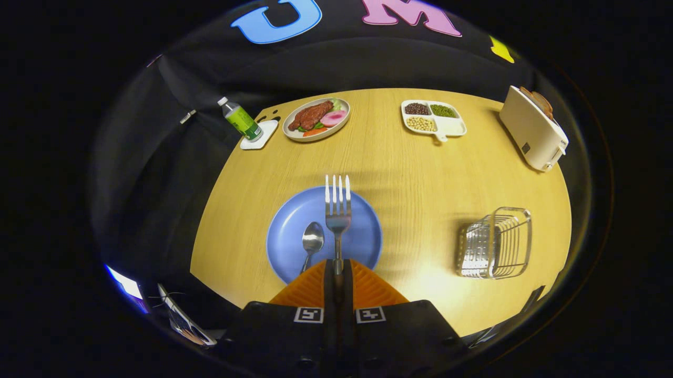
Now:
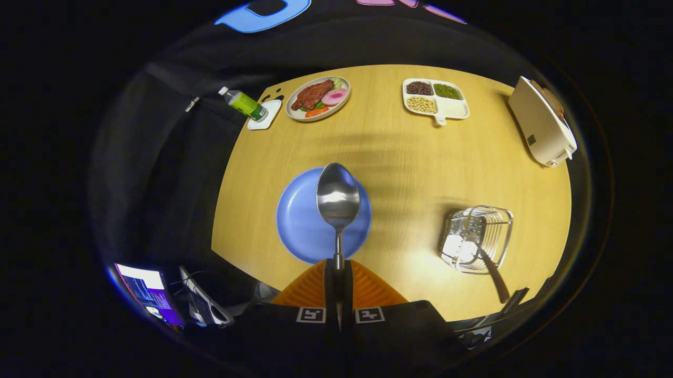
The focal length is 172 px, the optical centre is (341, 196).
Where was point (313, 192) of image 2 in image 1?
[308, 214]
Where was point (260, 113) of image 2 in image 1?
[255, 132]
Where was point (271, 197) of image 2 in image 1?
[261, 219]
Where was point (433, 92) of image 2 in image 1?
[431, 112]
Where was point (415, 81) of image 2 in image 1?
[412, 102]
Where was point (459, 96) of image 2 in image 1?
[455, 115]
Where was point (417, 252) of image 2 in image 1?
[433, 272]
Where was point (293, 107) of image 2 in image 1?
[290, 127]
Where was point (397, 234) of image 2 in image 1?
[410, 254]
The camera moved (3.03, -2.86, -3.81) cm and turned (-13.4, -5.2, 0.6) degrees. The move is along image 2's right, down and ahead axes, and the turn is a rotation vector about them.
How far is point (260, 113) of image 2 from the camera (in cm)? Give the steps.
In image 1: (255, 132)
Lens distortion: too large to triangulate
Depth ≈ 48.2 cm
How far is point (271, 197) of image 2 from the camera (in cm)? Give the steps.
In image 1: (261, 219)
Lens distortion: too large to triangulate
Depth ≈ 41.1 cm
